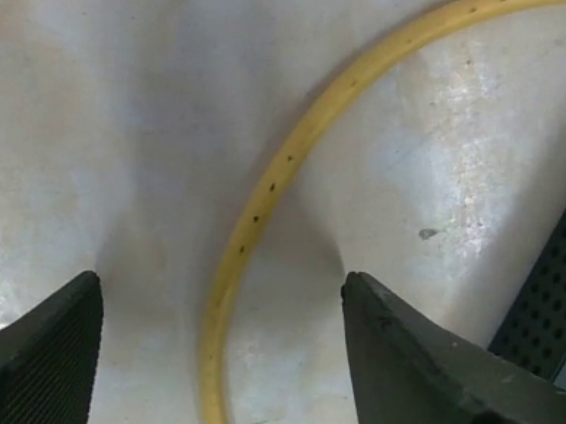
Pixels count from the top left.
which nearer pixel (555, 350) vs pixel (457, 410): pixel (457, 410)
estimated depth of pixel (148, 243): 15 cm
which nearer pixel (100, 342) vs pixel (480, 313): pixel (100, 342)
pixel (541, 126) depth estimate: 15 cm
